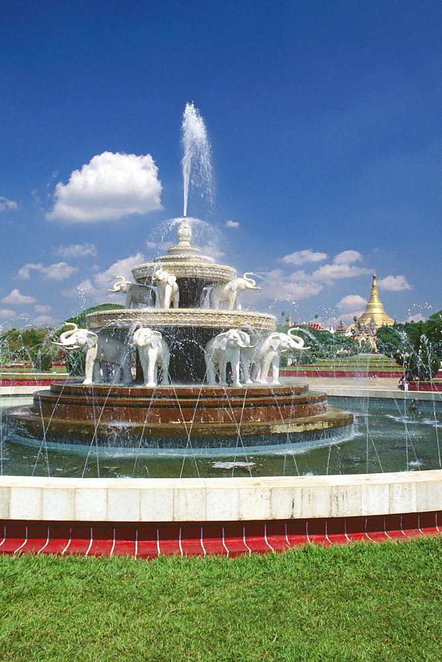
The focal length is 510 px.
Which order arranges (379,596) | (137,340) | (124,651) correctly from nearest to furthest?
(124,651) → (379,596) → (137,340)

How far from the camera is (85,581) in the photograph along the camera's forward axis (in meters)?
4.08

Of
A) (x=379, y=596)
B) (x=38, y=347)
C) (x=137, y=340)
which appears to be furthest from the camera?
(x=38, y=347)

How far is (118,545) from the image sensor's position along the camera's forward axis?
15.8ft

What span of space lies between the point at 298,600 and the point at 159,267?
37.4 feet

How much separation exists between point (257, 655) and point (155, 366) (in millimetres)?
9373

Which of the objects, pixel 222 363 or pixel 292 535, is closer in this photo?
pixel 292 535

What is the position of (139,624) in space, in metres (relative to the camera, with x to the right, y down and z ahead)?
(-0.56, 2.00, 3.48)

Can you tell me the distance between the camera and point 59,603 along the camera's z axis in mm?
3770

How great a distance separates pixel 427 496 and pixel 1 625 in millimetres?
3929

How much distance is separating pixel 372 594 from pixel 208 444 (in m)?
5.49

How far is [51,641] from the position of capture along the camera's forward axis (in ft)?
10.8

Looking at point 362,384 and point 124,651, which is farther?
point 362,384

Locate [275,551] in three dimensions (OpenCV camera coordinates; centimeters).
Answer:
(50, 201, 466)

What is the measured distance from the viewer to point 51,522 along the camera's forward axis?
4840mm

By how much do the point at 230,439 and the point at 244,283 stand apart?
647cm

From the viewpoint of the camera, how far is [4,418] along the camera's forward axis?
11.2m

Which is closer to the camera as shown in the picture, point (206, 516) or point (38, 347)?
point (206, 516)

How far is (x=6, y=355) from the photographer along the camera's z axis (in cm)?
4928

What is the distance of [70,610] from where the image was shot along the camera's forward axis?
144 inches

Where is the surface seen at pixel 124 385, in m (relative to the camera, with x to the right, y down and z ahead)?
(-2.37, 1.33, 12.47)

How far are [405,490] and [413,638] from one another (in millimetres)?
1825

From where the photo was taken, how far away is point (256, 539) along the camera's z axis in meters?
4.91
